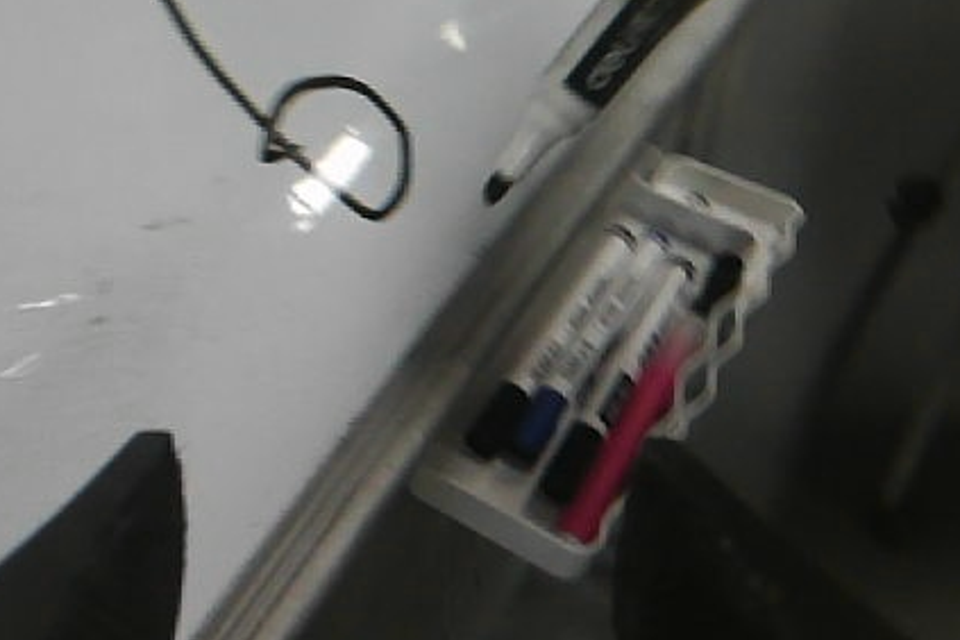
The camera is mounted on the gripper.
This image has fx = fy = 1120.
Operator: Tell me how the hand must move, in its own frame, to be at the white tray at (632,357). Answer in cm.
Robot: You'd move 10.6 centimeters to the right, 16.9 centimeters down and 34.1 centimeters forward.
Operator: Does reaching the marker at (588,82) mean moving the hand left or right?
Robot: right
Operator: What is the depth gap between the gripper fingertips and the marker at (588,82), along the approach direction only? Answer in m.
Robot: I'd say 0.121 meters.
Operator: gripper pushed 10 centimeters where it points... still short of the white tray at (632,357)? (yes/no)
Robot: yes
